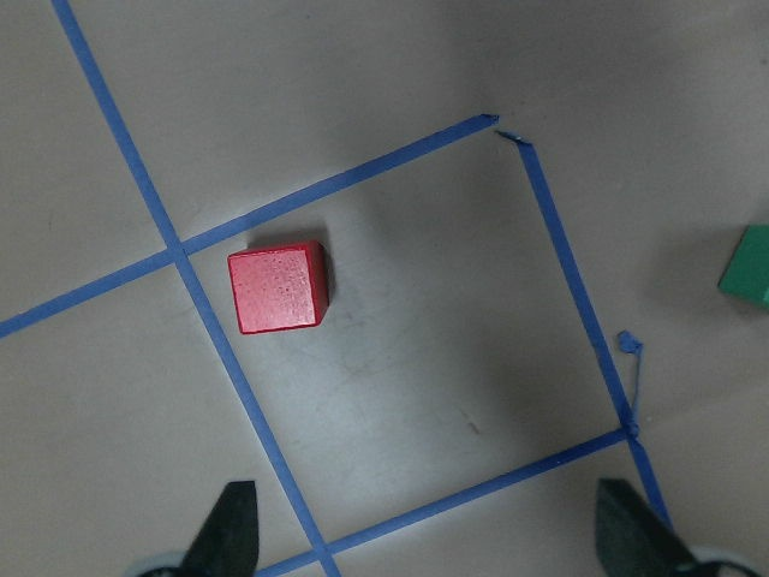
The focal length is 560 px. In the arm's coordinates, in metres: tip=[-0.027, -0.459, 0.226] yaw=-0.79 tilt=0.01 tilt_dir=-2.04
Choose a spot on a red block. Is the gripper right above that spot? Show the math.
Red block: at (279, 281)
Going straight down, the gripper lands at: (406, 333)
Error right in the image ≈ -0.076 m
Error up in the image ≈ 0.043 m
Image right, in the arm's axes = (cos(yaw), sin(yaw)) = (cos(-0.79), sin(-0.79)) = (0.704, -0.710)
Image up, in the arm's axes = (-sin(yaw), cos(yaw)) = (0.710, 0.704)
Move = error right × image right + error up × image up = -0.076 × (0.704, -0.710) + 0.043 × (0.710, 0.704) = (-0.023, 0.084) m
Target = tip + move = (-0.027, -0.459) + (-0.023, 0.084) = (-0.050, -0.375) m
Length of the move = √((-0.023)² + 0.084²) = 0.087 m
Lined up (within 0.02 m)? 0.087 ≥ 0.02, so no
